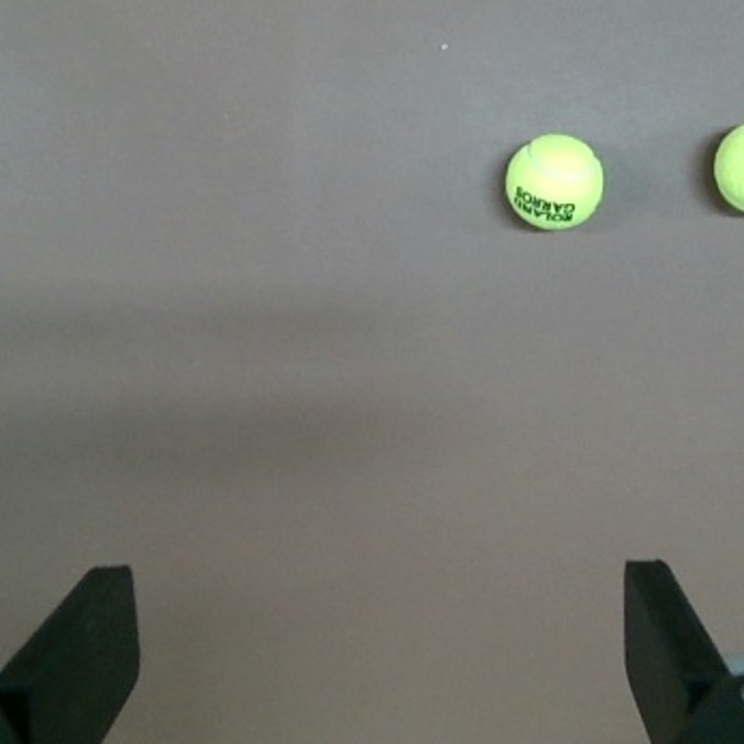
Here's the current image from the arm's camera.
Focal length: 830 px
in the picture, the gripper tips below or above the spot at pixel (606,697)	above
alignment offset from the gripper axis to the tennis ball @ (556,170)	right: 97 mm, then up: 84 mm
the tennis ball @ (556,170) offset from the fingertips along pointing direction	415 mm
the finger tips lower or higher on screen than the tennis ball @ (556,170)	lower
